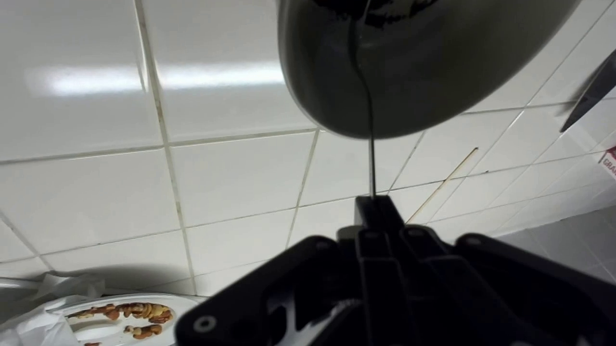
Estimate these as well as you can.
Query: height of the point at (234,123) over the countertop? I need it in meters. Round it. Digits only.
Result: 0.00
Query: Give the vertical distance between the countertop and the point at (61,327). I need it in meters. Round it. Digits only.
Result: 0.04
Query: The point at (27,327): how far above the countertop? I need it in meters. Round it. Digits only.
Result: 0.04
